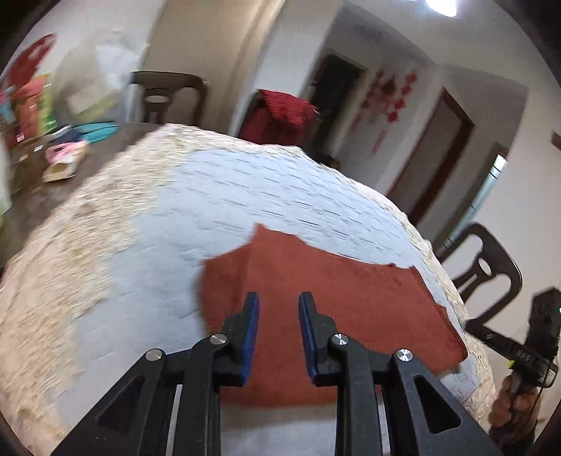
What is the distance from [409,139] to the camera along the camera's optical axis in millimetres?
1919

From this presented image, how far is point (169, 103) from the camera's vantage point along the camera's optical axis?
615 mm

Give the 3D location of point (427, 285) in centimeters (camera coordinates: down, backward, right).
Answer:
(9.0, -35.4, 30.5)

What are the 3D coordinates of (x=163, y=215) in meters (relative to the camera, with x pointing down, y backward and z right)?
(-0.033, -0.245, -0.143)

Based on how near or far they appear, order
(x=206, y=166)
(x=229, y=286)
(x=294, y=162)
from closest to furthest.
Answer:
1. (x=229, y=286)
2. (x=206, y=166)
3. (x=294, y=162)

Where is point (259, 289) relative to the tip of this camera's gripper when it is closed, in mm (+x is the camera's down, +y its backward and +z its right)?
(12, -75, -17)

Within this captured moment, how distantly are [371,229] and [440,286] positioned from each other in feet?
0.700

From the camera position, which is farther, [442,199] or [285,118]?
[442,199]

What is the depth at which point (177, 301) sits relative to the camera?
0.172 meters

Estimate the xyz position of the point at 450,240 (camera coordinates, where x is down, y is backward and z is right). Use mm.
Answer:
(-18, -2279, 2384)

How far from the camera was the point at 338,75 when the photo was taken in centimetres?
262.3

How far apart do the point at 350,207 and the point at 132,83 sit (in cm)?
85.3

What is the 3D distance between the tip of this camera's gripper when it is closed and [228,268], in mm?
97

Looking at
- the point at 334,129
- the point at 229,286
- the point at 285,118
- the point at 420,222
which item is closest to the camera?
the point at 229,286

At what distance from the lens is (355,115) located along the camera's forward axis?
2918mm

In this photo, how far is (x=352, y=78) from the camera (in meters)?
2.653

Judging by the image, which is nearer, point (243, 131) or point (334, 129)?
point (243, 131)

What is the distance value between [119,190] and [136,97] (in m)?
0.648

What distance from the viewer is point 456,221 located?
86.02 inches

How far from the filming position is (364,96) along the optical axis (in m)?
2.711

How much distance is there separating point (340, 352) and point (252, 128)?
1143 millimetres

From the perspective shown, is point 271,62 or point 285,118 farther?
point 271,62

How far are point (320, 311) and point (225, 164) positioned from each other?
34.0 centimetres

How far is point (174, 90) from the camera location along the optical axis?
0.590 meters

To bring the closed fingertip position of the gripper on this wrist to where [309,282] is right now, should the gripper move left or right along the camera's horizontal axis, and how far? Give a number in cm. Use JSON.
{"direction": "right", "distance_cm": 3.7}

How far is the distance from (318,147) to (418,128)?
6.727 ft

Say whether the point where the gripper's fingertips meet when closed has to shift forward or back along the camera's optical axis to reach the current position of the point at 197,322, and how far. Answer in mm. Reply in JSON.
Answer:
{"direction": "forward", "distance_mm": 35}
